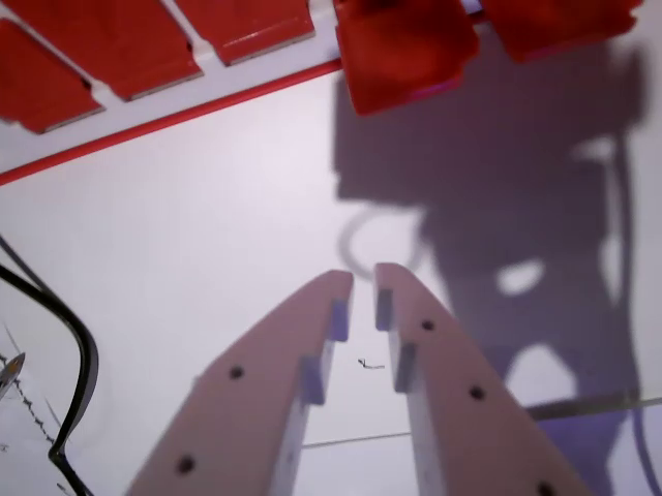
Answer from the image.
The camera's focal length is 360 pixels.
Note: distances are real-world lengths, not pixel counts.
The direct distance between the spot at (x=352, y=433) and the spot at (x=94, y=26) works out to 0.20 m.
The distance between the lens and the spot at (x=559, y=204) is 0.12 m.
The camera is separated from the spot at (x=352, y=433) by 0.19 m.
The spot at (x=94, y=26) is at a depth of 0.08 m.
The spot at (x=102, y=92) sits 0.10 m from the camera.
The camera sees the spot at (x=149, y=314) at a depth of 0.16 m.
